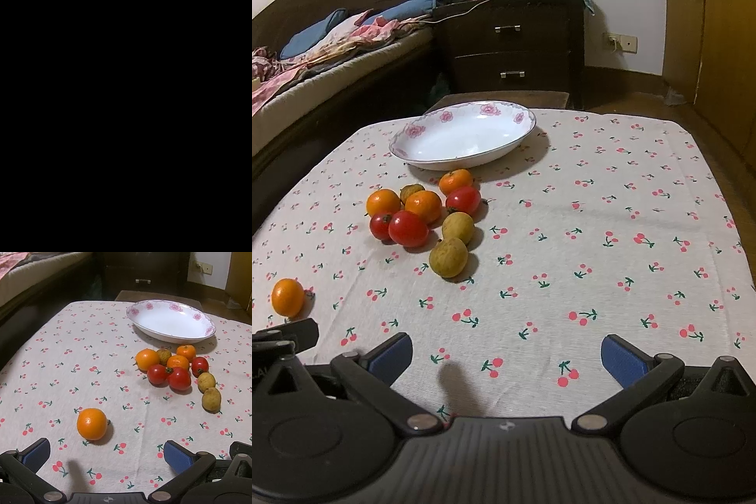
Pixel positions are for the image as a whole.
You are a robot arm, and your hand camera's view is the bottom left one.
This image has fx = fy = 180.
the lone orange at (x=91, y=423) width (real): 0.032 m
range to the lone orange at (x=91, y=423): 0.183 m
